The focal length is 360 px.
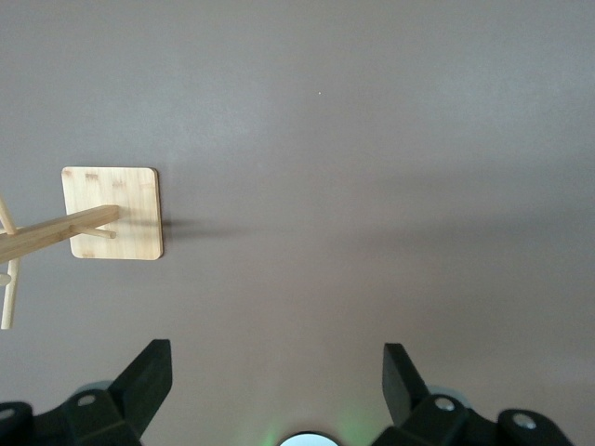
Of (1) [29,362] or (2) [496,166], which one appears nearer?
(2) [496,166]

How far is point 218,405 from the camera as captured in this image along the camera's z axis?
0.70 m

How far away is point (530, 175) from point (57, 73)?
784 mm

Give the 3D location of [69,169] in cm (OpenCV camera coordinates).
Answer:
(-38.6, -9.6, 59.6)

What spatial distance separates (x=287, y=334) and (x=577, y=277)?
52.0cm

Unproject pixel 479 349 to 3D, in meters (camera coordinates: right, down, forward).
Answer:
(0.329, 0.226, 0.659)

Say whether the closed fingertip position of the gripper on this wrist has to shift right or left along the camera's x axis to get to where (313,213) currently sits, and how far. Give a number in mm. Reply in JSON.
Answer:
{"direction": "right", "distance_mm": 33}

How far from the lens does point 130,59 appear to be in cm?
56.4

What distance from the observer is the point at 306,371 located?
678 millimetres

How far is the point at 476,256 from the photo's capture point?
2.033ft

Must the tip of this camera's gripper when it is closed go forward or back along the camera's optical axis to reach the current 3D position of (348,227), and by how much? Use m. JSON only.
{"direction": "forward", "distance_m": 0.451}

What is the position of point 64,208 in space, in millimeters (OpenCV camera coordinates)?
(-410, -32, 621)

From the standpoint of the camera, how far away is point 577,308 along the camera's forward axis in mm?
636

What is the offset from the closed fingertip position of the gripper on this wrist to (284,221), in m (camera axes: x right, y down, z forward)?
(-0.018, -0.071, 0.452)

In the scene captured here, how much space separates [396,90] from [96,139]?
0.49 metres

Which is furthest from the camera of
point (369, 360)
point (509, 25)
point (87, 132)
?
point (369, 360)

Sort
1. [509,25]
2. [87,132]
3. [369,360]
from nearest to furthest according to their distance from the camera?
[509,25], [87,132], [369,360]

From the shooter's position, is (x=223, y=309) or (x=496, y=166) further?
(x=223, y=309)

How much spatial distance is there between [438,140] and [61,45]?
61.6 centimetres

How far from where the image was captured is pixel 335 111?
1.881 feet

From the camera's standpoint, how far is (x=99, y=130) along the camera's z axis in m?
0.59

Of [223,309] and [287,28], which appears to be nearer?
[287,28]

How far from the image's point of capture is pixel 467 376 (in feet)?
2.20

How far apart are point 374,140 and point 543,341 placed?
0.48 m

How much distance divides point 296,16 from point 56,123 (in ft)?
1.40

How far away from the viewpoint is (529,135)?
0.57 m

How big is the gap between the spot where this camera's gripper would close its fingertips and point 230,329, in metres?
0.53
